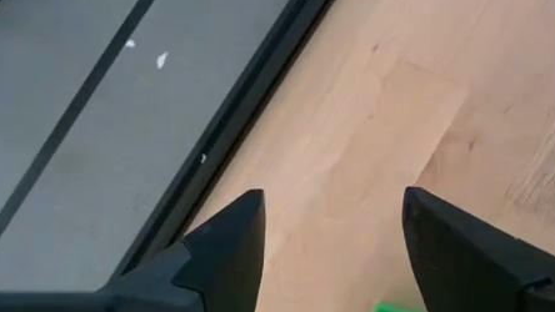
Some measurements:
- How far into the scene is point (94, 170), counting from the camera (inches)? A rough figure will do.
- 56 inches
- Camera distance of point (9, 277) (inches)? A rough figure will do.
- 57 inches
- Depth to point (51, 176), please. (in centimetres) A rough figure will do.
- 149 centimetres
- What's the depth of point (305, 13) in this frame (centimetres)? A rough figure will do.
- 26 centimetres
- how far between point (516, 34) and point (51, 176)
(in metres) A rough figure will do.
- 1.59 metres
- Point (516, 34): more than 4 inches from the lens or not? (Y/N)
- Y
